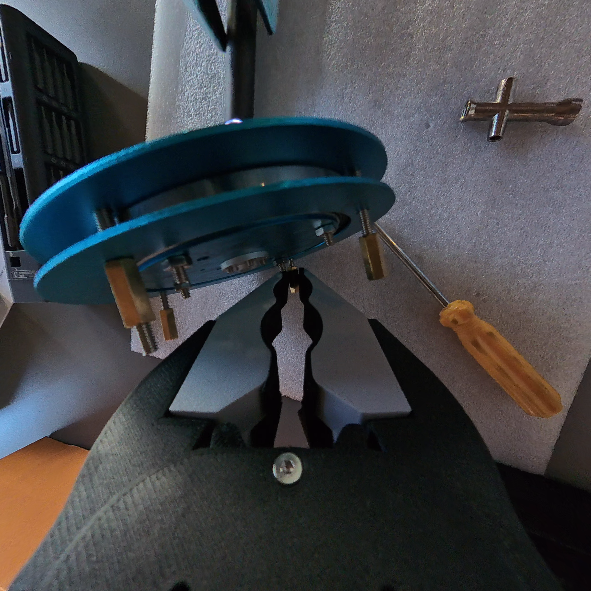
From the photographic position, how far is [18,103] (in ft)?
0.472

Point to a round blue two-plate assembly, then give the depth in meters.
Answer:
(204, 179), 0.058 meters

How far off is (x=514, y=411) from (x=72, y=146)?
1.069 feet

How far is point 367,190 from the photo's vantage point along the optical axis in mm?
66

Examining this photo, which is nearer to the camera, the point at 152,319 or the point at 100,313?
the point at 152,319

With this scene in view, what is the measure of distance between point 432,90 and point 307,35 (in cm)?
7.6

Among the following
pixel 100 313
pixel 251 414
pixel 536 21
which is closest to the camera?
pixel 251 414

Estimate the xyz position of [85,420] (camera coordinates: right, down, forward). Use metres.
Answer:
(-0.184, 0.109, 0.217)

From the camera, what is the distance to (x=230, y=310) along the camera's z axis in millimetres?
101

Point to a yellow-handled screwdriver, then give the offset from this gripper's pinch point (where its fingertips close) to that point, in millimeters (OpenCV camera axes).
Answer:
(499, 361), offset (103, 48, -28)

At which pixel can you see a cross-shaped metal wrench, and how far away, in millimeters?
(511,108), 118 millimeters

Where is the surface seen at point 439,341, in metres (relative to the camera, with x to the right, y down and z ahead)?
(0.084, 0.027, 0.145)

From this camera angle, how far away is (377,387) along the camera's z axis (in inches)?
2.76

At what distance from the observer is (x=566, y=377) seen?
133 millimetres

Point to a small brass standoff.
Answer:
[293, 287]

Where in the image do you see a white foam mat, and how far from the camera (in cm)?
(448,191), 13.5 cm

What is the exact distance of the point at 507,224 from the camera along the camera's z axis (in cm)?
13.1

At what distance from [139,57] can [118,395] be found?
24.9 centimetres

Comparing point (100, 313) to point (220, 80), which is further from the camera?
point (100, 313)

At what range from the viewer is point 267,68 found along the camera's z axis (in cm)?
14.7

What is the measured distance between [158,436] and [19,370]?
0.277 metres

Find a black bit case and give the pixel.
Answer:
(41, 128)

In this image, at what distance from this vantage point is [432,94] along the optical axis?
13.1cm
